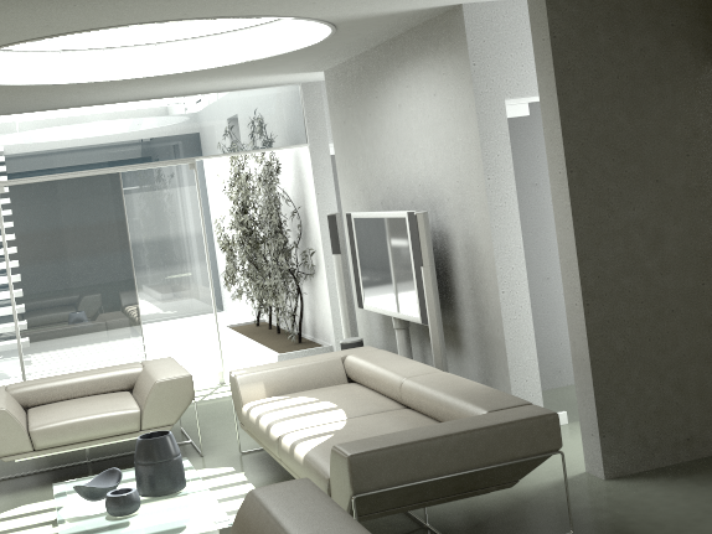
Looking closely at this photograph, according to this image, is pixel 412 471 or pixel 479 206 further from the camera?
pixel 479 206

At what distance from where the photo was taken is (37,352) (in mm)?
9759

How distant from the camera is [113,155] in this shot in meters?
9.92

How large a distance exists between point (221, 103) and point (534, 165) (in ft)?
13.5

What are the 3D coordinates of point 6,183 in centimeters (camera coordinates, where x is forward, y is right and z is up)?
(960, -307, 73)

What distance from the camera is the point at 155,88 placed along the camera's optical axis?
9.16 metres

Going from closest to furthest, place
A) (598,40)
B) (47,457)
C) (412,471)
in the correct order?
(412,471), (598,40), (47,457)

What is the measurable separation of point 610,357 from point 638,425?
1.31 ft

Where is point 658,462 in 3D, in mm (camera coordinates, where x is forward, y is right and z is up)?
(5918, 1605, -1039)

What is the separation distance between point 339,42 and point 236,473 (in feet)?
10.0

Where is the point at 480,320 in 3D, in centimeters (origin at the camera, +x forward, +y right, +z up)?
(709, 80, -34)

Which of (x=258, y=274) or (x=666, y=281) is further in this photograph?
(x=258, y=274)

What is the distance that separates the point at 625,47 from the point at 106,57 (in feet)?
13.1

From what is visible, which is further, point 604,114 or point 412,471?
point 604,114

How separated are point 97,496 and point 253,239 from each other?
6143mm

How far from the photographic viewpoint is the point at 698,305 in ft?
19.5

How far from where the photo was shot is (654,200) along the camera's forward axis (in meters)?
5.85

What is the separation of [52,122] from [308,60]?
2.65 meters

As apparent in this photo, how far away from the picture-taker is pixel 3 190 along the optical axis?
9.61m

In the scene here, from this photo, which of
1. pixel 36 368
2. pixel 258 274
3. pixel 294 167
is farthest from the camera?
pixel 258 274

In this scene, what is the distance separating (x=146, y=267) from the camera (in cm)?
1001

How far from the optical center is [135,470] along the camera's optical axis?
5908 millimetres

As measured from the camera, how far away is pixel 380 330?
917cm
